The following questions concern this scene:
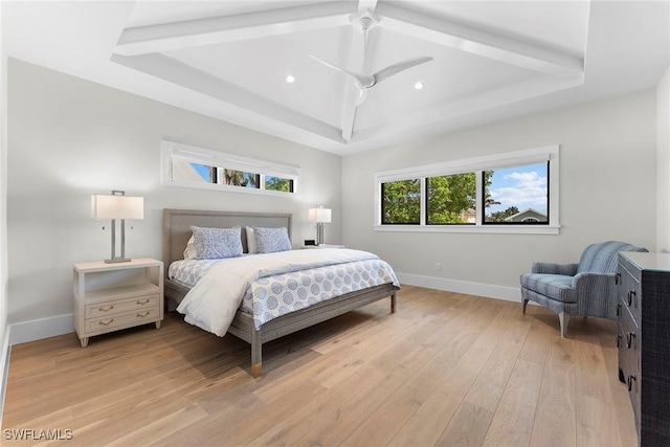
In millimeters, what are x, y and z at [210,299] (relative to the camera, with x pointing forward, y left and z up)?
(2322, 1020, -629)

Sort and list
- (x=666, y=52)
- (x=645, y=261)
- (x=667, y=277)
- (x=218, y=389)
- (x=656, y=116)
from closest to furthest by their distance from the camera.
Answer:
(x=667, y=277)
(x=645, y=261)
(x=218, y=389)
(x=666, y=52)
(x=656, y=116)

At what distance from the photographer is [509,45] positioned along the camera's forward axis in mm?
2678

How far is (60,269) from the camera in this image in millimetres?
2836

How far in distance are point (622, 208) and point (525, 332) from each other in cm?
189

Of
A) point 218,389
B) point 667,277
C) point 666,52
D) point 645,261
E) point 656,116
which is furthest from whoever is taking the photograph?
point 656,116

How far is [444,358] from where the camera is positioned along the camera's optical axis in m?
2.36

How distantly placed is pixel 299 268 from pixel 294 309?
388mm

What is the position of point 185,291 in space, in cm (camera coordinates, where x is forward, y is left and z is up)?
(298, 158, -72)

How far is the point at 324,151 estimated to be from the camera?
563cm

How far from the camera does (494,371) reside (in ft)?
7.08

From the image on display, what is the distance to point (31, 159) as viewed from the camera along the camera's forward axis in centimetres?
269

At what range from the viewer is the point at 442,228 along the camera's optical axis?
466 cm

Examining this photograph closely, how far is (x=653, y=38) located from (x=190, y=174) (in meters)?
4.85

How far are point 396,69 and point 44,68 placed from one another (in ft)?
11.1

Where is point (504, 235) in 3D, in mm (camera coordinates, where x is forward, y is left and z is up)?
(4059, -2430, -166)

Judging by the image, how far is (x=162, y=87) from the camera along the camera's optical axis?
124 inches

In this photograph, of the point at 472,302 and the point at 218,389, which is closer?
the point at 218,389

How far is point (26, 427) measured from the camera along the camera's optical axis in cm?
154

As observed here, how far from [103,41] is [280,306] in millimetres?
2699

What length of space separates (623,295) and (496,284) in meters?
2.40

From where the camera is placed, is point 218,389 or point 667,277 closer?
point 667,277

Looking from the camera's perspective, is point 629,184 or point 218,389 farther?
point 629,184
